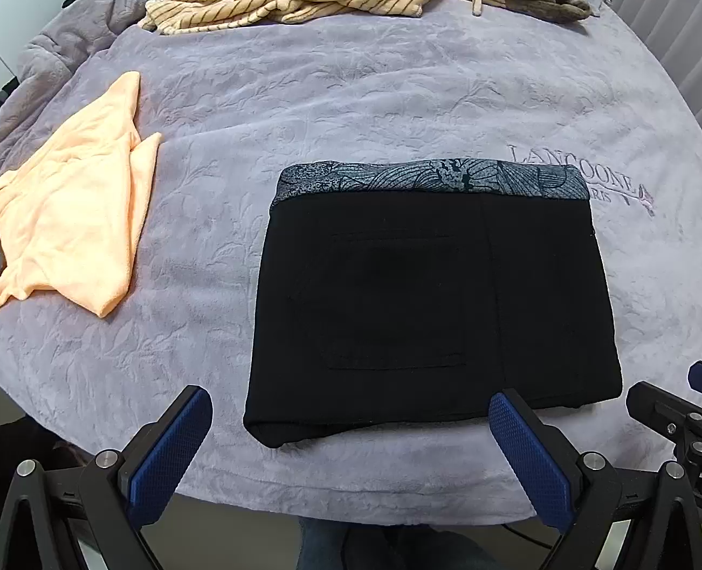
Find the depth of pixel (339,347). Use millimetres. About 212 millimetres.
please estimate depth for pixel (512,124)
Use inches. Close to 12.5 inches.
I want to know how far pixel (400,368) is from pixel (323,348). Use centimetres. Close to 5.1 centimetres.
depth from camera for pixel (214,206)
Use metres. Maybe 0.301 metres.
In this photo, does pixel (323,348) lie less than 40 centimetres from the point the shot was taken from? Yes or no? yes
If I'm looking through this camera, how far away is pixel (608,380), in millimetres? Maybe 187 millimetres.
